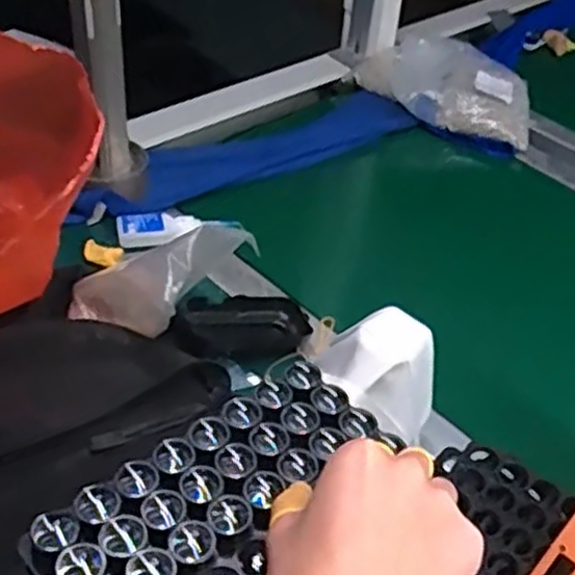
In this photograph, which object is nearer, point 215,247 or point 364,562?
point 364,562

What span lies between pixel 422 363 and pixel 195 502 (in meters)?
0.209

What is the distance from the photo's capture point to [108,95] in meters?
0.788

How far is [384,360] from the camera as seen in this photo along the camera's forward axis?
1.727 ft

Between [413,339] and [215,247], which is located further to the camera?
[215,247]

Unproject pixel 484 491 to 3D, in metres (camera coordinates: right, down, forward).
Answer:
(0.138, 0.143, 0.533)

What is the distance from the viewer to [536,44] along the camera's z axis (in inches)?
47.92

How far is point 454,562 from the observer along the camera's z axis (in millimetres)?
310

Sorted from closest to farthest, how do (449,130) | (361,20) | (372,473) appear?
(372,473) < (449,130) < (361,20)

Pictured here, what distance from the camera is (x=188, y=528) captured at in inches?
15.07

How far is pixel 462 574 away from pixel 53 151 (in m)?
0.467

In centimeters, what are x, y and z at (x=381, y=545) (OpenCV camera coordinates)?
(3.7, 10.2, 30.0)

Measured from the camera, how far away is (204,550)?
377mm

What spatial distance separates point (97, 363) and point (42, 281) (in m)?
0.099

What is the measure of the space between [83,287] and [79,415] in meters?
0.136

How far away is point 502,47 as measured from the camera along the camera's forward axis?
1203 mm

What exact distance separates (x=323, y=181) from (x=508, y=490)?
555 millimetres

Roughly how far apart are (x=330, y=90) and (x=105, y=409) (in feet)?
2.097

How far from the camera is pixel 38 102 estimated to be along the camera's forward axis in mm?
588

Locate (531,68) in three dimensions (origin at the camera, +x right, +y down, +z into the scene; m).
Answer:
(0.383, -0.343, 1.207)

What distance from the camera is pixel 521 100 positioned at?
994mm

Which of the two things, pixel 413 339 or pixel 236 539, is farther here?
pixel 413 339

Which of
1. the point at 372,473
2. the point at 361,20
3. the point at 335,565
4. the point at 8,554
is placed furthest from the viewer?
the point at 361,20
